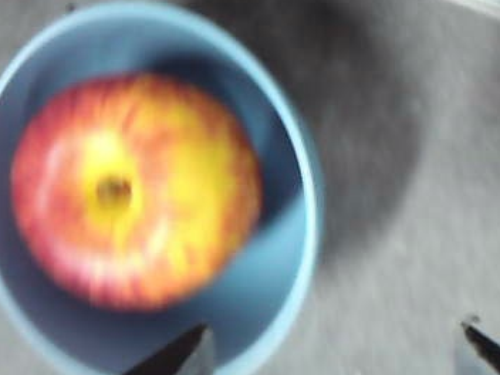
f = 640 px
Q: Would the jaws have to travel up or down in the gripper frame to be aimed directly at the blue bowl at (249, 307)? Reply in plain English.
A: In the gripper's frame, the vertical direction toward the blue bowl at (249, 307) is down.
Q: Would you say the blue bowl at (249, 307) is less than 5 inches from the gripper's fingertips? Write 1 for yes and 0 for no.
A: 1
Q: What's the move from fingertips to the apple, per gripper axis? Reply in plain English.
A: Getting the fingertips onto the apple requires moving 2.3 inches left, 0.5 inches up and 2.5 inches forward.
